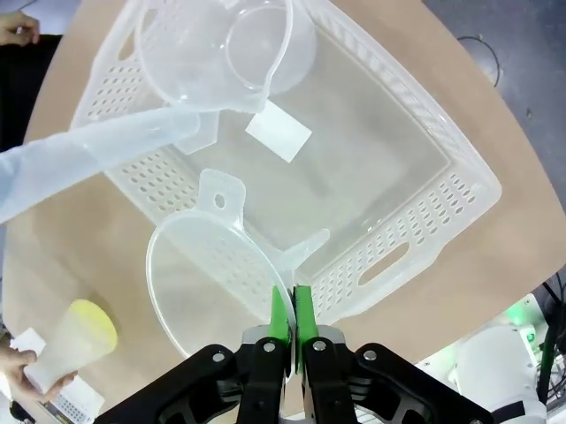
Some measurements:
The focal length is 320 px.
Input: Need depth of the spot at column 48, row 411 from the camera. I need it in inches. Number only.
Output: 44.1
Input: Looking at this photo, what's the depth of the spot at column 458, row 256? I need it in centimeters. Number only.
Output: 27.7
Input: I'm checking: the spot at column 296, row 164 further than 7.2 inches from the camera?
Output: yes
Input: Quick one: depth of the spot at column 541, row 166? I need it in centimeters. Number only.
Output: 22.1
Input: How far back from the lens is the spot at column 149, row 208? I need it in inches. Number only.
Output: 9.9
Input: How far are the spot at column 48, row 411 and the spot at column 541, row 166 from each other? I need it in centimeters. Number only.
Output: 202.5
